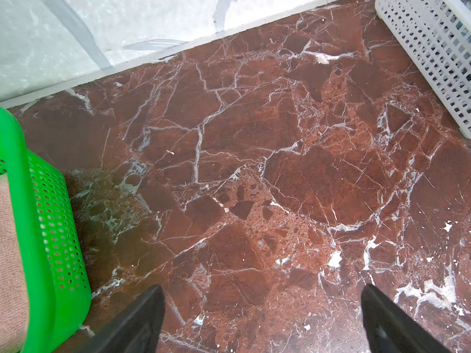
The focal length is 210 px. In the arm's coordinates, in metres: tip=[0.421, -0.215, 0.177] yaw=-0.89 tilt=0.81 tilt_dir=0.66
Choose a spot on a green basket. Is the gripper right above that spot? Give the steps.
Green basket: at (54, 228)
Where the gripper would land: (258, 273)
Gap right in the picture ≈ -0.206 m
Gap up in the picture ≈ 0.045 m
Picture right, in the arm's axes = (cos(yaw), sin(yaw)) = (cos(-0.89), sin(-0.89)) = (0.629, -0.777)
Picture up, in the arm's axes = (-sin(yaw), cos(yaw)) = (0.777, 0.629)
Move = gap right * picture right + gap up * picture up = -0.206 * (0.629, -0.777) + 0.045 * (0.777, 0.629) = (-0.095, 0.188) m
Goal = tip + move = (0.421, -0.215) + (-0.095, 0.188) = (0.326, -0.027) m
Length of the move = sqrt((-0.095)^2 + 0.188^2) = 0.211 m
Lined up (within 0.02 m)? 0.211 >= 0.02, so no
